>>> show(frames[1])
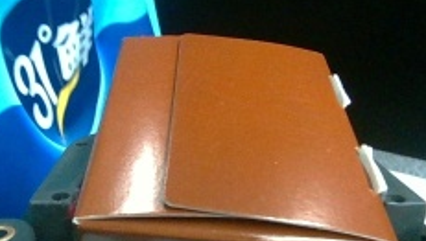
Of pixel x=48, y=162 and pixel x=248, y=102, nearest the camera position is pixel x=248, y=102.
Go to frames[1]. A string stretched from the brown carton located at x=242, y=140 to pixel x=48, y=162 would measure 88 mm.
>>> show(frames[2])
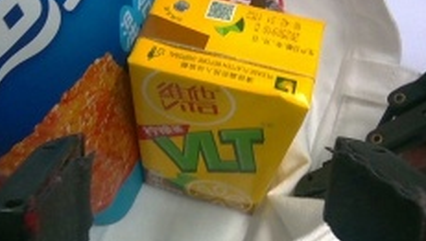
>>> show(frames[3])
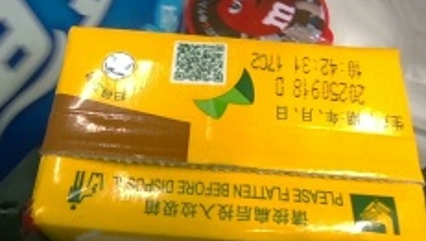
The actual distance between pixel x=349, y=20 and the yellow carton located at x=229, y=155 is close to 191 mm.
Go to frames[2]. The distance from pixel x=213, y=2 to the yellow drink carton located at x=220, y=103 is 39 mm.
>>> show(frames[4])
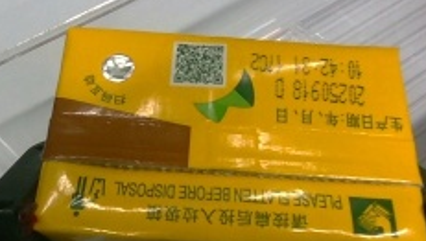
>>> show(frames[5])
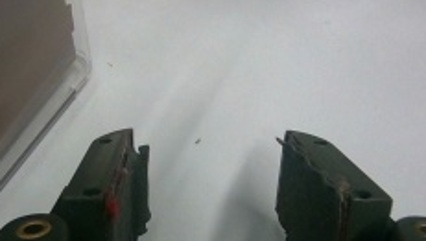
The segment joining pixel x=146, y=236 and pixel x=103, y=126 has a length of 38 mm.
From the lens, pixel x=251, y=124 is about 132 mm away.
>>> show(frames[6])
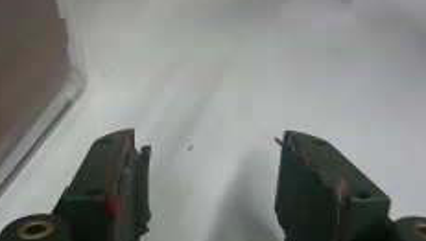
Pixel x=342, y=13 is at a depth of 181 mm.
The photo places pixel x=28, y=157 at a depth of 118 mm.
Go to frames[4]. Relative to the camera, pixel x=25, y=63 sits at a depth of 208 mm.
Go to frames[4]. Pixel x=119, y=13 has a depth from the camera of 228 mm.
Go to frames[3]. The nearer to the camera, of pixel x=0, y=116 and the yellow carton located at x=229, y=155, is the yellow carton located at x=229, y=155.
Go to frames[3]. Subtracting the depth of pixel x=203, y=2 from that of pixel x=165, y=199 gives -133 mm.
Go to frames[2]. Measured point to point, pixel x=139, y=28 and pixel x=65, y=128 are 51 mm apart.
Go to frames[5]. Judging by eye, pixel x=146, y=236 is 105 mm from the camera.
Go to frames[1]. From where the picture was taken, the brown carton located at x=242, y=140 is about 82 mm away.
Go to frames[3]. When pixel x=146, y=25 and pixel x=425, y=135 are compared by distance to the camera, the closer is pixel x=146, y=25.
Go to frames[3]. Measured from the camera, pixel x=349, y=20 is 226 mm away.
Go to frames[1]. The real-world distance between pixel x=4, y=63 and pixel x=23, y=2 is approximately 24 mm.
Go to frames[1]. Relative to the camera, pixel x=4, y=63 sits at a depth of 124 mm.
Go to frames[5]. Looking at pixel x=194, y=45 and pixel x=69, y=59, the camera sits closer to pixel x=69, y=59.
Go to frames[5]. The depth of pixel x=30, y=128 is 113 mm.
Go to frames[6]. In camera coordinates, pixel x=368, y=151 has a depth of 137 mm.
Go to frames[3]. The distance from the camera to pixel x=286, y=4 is 188 mm.
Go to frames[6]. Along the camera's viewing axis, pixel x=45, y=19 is 108 mm out.
